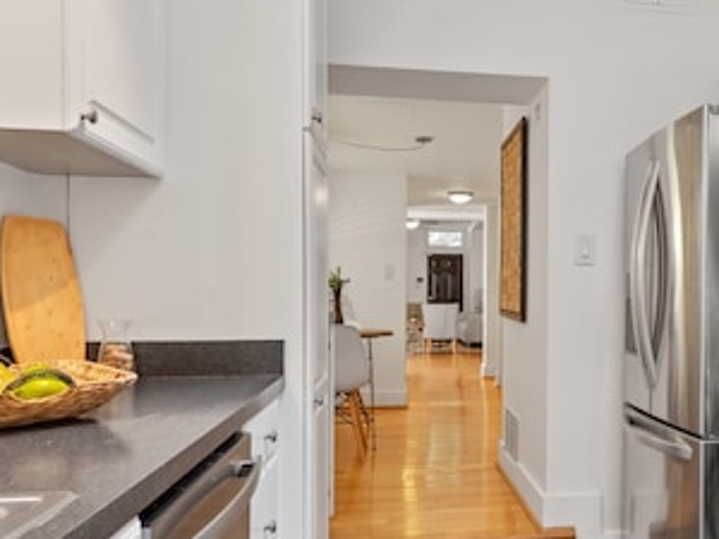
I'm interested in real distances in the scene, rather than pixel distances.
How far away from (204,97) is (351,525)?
73.3 inches

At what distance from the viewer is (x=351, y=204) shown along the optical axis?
6849mm

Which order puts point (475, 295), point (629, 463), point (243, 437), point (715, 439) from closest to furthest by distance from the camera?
point (243, 437) < point (715, 439) < point (629, 463) < point (475, 295)

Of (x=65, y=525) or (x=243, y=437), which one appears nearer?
(x=65, y=525)

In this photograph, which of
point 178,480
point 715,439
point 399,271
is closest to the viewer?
point 178,480

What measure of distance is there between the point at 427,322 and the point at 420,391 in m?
4.16

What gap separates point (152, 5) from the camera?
2047mm

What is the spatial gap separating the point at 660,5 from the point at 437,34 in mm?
950

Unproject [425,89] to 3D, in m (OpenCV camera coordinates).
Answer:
(0.30, -0.79, 3.25)

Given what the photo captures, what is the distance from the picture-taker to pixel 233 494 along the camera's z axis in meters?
1.41

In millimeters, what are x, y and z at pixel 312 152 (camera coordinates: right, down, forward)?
(-116, -328, 2147)

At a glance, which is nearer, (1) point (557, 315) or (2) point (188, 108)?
(2) point (188, 108)

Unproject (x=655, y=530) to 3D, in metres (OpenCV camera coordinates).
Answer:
(1.02, 0.91, 2.34)

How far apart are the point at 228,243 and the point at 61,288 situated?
42 cm

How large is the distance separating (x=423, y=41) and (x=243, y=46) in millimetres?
1085

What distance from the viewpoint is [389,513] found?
10.6 ft

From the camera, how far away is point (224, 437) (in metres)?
1.45

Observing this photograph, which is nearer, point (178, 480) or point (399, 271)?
point (178, 480)

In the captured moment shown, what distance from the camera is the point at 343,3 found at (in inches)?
120

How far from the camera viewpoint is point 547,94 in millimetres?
2997

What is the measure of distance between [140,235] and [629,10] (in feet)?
6.99

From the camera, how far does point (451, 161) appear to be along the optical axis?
641 centimetres

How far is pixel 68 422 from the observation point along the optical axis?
147 cm
